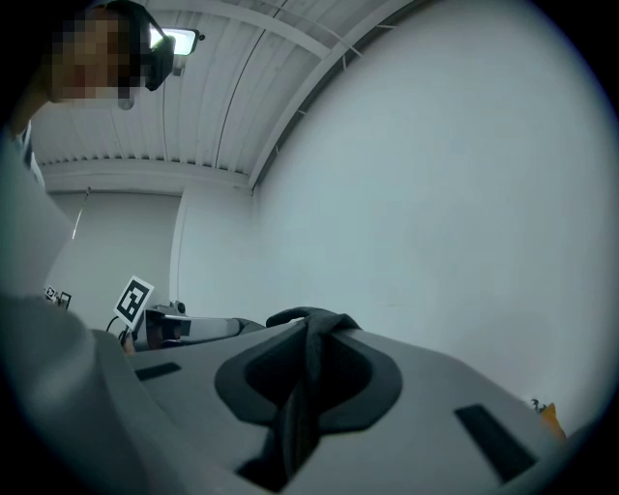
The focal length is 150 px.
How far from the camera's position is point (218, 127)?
1.26 metres

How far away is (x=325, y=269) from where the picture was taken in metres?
0.84

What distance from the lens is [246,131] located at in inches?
55.68

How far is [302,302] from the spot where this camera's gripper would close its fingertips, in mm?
953

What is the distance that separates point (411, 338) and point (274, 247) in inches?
52.06

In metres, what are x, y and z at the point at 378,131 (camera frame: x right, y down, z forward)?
(0.343, -0.589, 0.589)

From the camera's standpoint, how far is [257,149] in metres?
1.71

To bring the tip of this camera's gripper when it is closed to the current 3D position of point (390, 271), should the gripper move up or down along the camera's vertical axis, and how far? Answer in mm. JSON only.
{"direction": "down", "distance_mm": 40}

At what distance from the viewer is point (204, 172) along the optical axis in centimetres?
173.7

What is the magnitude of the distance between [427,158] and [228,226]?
2.13 meters

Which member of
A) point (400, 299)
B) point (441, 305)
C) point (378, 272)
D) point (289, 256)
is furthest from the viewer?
point (289, 256)

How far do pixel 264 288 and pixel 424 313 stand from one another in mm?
1524

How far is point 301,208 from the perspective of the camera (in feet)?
3.65

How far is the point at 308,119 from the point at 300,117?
224 millimetres

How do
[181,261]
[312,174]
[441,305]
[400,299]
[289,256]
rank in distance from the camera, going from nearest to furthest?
[441,305]
[400,299]
[312,174]
[289,256]
[181,261]

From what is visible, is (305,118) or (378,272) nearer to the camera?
(378,272)

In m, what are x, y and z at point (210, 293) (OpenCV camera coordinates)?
(-1.207, 0.548, 1.510)

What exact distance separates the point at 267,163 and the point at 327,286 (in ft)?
6.31

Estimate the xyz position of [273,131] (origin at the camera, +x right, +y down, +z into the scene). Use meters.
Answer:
(-0.418, -1.279, 1.339)

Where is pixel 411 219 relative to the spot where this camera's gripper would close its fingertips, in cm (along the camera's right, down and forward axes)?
(38.1, -15.7, 37.1)

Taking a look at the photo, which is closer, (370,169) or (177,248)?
(370,169)

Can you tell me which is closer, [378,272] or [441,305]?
[441,305]

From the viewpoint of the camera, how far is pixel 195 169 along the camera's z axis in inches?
65.47

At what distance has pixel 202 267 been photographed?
1539mm

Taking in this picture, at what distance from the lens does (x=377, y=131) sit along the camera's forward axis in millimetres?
593

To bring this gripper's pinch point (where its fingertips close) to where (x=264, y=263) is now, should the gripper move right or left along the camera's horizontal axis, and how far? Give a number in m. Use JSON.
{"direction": "left", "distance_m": 0.536}

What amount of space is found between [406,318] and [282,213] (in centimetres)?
125.7
